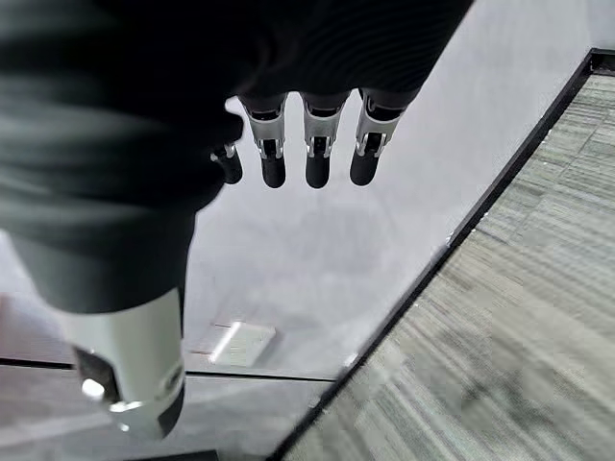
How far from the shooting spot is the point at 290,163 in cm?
37.0

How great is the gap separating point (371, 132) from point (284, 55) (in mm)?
105

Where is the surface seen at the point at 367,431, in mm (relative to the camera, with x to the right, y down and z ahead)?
(165, 410, 665)

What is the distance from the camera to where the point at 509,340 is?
558mm

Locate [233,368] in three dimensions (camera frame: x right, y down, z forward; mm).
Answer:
(-101, 209, 513)

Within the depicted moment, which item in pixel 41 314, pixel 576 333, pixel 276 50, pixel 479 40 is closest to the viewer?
pixel 276 50

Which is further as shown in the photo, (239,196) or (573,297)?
(573,297)

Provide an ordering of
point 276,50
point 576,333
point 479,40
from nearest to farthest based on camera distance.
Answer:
point 276,50
point 479,40
point 576,333

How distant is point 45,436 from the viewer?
0.40 m

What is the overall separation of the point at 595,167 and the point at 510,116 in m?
0.20

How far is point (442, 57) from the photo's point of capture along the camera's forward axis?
0.40m

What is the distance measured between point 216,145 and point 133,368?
0.186 feet

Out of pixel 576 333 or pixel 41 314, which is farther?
pixel 576 333

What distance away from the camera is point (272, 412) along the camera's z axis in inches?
25.82

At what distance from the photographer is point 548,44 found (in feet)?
1.58

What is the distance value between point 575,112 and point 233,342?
31.86 inches

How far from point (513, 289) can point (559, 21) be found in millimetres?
455

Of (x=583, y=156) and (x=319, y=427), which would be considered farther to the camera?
(x=319, y=427)

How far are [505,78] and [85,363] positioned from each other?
629 mm

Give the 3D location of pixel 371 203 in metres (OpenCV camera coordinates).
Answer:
(0.124, -0.066, 0.476)

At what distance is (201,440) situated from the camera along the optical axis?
58.1 cm

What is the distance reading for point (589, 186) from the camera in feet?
1.83

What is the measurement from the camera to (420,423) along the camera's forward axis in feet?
1.98
